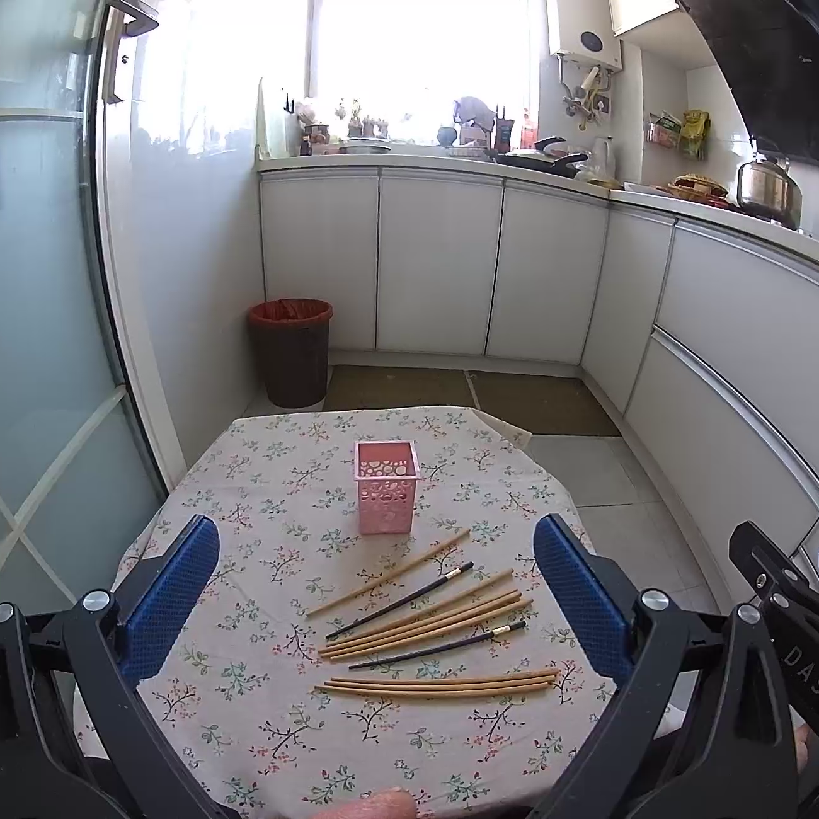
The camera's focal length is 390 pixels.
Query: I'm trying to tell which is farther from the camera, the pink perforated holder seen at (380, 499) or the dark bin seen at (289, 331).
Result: The dark bin is more distant.
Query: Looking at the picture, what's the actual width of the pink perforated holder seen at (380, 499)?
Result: 0.069 m or so.
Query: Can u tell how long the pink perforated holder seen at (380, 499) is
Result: Approximately 0.121 m.
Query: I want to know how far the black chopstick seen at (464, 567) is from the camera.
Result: Roughly 0.443 m from the viewpoint.
